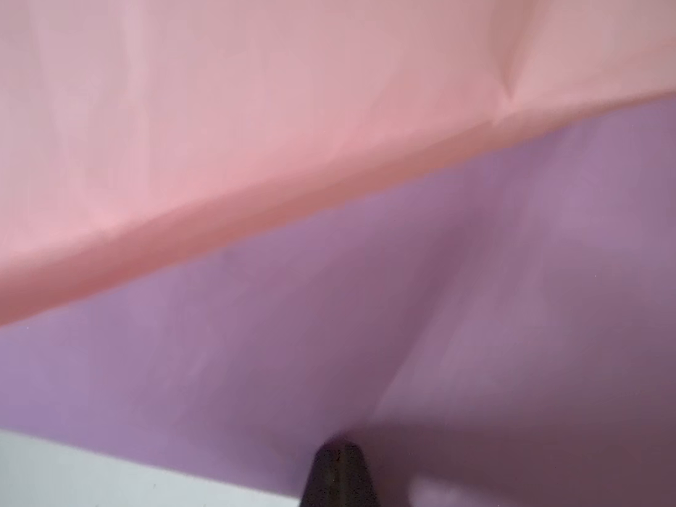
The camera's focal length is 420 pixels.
Estimate the camera's range to the point at (340,414).

0.104 m

Looking at this photo, what's the depth of the point at (500,483)?

0.090 m

In this picture, how far from the camera is the point at (494,365)?

0.088 m

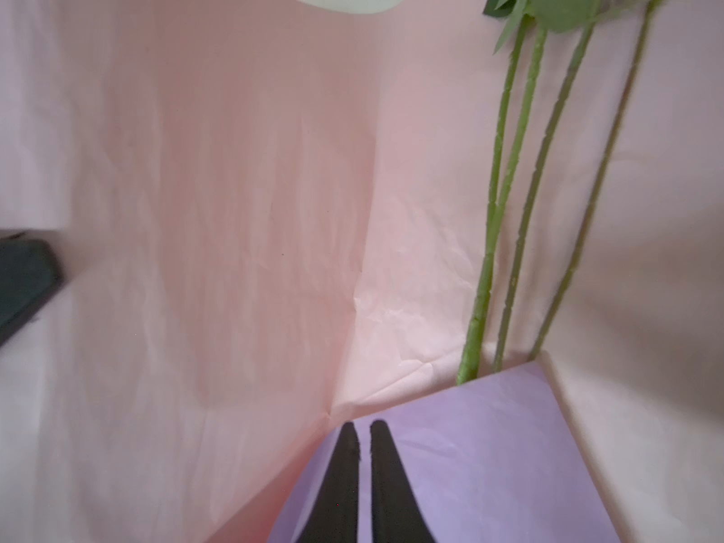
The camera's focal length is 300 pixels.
Estimate the camera's range to the point at (703,357).

0.139 m

Looking at this photo, what's the depth of the point at (14,245)?

0.090 m

In this picture, how far from the camera is the point at (656,482)?

0.140 m

